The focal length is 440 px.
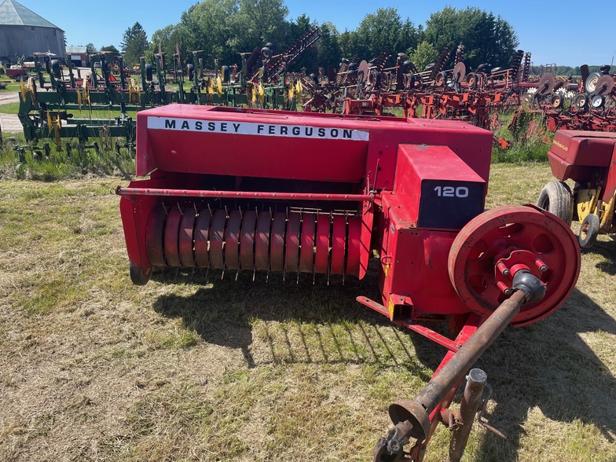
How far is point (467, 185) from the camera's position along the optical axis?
2.58m

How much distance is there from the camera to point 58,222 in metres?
5.38

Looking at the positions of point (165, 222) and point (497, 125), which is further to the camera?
point (497, 125)

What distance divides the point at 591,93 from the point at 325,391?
13.0 metres

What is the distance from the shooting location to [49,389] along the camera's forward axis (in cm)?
272

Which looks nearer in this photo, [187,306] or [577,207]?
[187,306]

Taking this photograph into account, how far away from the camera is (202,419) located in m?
2.53

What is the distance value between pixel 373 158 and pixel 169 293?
2132 millimetres

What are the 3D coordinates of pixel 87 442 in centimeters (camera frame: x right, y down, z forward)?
(-118, 114, 236)

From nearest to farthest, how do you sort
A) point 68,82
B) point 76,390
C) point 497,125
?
point 76,390
point 68,82
point 497,125

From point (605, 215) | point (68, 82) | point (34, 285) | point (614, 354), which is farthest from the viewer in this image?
point (68, 82)

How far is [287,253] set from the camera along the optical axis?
11.6ft

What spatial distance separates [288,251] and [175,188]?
140 cm

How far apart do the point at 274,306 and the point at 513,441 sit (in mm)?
2003

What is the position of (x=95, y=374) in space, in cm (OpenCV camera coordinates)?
(-139, 94, 287)

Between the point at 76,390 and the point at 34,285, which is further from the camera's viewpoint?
the point at 34,285

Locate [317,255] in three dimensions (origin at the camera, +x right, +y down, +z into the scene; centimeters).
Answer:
(8, 20, 353)

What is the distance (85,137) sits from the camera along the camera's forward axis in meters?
8.51

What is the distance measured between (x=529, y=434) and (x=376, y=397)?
2.91 ft

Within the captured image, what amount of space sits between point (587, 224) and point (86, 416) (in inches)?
197

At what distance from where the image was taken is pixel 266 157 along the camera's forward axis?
3699mm

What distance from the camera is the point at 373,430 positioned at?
251cm

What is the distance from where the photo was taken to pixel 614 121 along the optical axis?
11.4m
